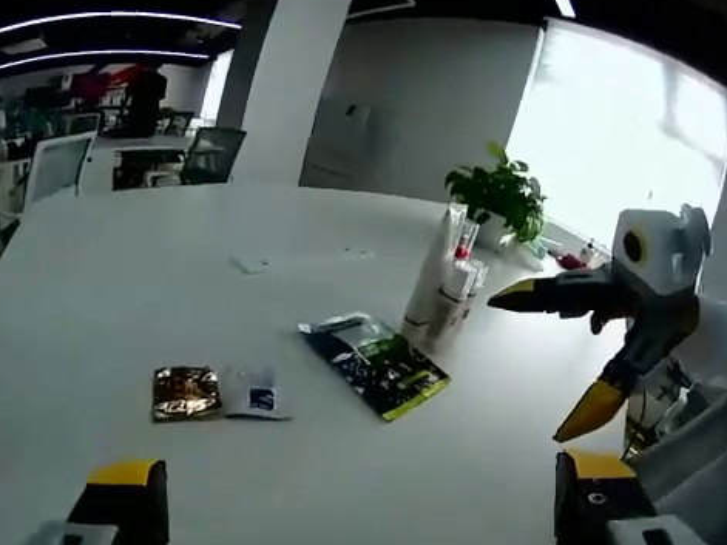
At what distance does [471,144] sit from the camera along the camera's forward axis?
255.2cm

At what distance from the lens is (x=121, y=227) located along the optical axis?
20.27 inches

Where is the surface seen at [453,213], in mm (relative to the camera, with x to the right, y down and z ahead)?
(98, -66, 345)

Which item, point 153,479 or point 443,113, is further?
point 443,113

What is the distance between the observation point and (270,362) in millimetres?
317

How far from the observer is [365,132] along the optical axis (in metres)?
3.251

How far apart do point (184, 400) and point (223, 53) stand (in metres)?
6.730

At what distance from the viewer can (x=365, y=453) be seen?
243 millimetres

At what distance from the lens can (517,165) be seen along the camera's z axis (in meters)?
1.096

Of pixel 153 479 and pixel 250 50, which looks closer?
pixel 153 479

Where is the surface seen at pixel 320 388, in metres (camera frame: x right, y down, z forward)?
(-0.043, 0.113, 0.302)

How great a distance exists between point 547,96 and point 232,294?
2.805 m

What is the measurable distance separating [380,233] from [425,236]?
0.561ft

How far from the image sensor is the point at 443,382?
1.165ft

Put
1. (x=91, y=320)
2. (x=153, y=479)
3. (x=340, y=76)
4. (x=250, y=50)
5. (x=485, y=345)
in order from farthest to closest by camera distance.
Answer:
(x=340, y=76) > (x=250, y=50) > (x=485, y=345) > (x=91, y=320) > (x=153, y=479)

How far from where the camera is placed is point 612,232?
1893mm

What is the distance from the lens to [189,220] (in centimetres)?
62.6

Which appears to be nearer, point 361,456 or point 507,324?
point 361,456

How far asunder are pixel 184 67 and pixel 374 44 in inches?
155.15

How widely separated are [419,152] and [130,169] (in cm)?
274.2

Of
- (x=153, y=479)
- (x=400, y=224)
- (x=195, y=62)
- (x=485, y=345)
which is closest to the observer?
(x=153, y=479)

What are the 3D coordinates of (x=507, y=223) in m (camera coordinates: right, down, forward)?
(0.485, -0.177, 1.024)

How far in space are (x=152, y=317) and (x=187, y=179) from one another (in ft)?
6.666
